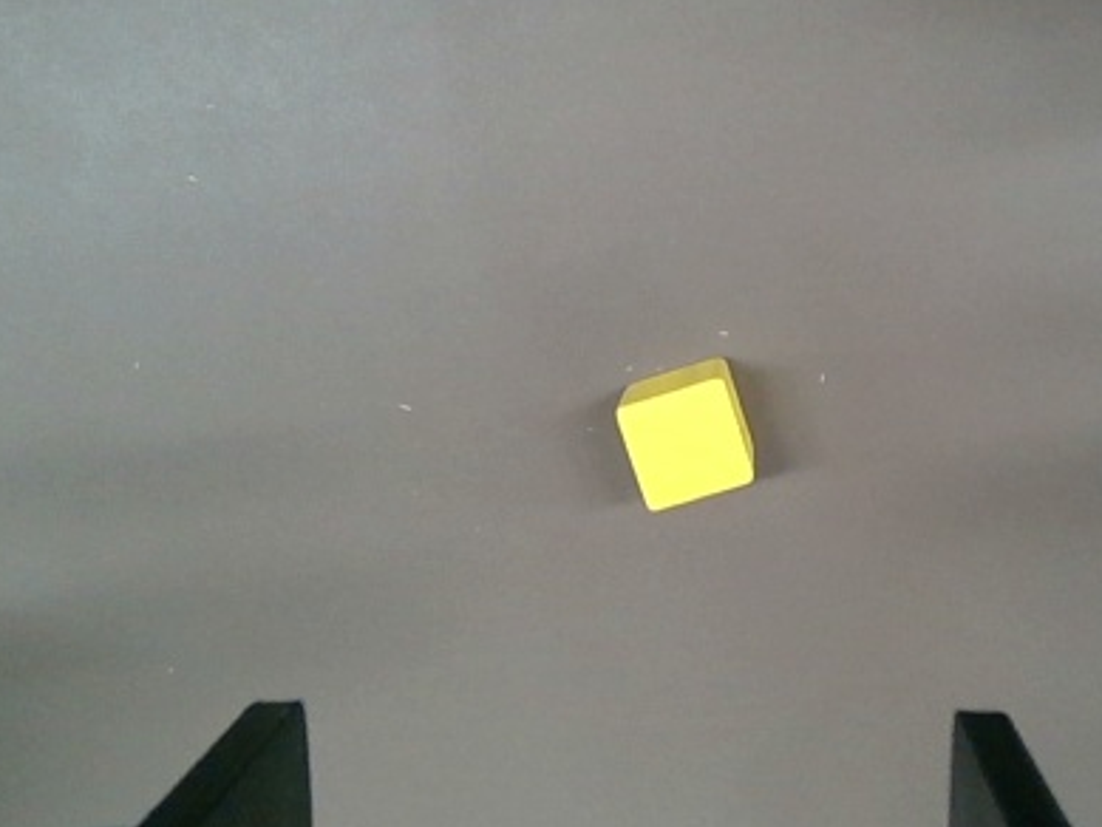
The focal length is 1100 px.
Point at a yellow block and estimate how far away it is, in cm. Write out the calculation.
Pixel: (684, 426)
Edges: (668, 375), (704, 497)
Size in the image = √((704 − 668)² + (497 − 375)²) = 127 px
Real size ≈ 5.6 cm
Distance from the camera = focal length × real size / size in the image = 1100 × 5.6 / 127 = 48.5 cm
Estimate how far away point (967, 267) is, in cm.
50.7
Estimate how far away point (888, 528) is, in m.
0.531
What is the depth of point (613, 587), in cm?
54.0
